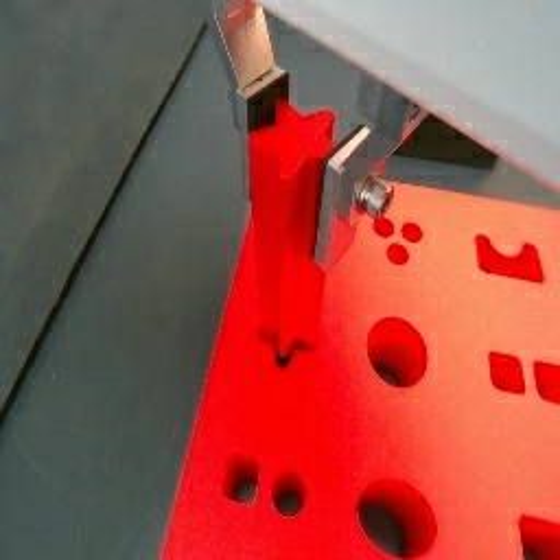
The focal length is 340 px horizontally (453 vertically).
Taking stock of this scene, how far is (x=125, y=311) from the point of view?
28.2 centimetres

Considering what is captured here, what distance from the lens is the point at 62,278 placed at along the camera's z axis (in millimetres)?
286

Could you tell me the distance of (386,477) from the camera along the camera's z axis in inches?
6.81

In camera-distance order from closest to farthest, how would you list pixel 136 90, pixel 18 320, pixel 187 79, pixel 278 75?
pixel 278 75 < pixel 18 320 < pixel 136 90 < pixel 187 79

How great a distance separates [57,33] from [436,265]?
36.6 centimetres

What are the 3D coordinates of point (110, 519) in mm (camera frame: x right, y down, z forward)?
(-102, 112, 213)

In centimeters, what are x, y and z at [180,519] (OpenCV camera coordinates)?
(-4.6, 8.8, 16.7)

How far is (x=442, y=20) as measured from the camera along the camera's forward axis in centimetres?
6.6

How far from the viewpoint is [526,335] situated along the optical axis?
0.21 m

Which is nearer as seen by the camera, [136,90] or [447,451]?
[447,451]

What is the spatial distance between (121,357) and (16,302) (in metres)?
0.08

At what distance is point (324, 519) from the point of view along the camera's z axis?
6.52 inches

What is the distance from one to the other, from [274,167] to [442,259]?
6.44 inches

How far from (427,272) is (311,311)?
103mm

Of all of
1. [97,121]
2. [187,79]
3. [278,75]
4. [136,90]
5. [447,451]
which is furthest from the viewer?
[187,79]

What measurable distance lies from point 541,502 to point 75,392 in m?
0.29

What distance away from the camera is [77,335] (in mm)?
273

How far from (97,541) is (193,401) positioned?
0.275 feet

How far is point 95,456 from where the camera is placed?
23.1 centimetres

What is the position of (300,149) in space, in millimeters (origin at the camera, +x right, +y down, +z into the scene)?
(9, -34, 118)

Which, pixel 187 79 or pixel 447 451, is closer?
pixel 447 451

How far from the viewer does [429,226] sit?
0.25m
